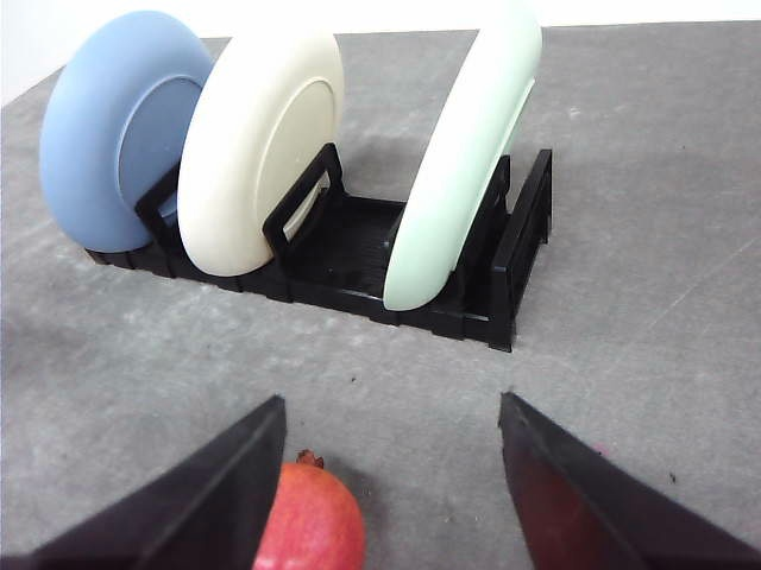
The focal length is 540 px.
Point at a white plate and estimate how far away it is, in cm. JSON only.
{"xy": [268, 109], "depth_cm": 31.8}
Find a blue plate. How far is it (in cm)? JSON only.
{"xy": [125, 95], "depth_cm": 37.5}
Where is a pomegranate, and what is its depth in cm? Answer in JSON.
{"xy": [313, 531], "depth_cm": 23.6}
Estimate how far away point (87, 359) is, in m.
0.425
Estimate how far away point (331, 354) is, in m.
0.383
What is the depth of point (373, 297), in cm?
38.2
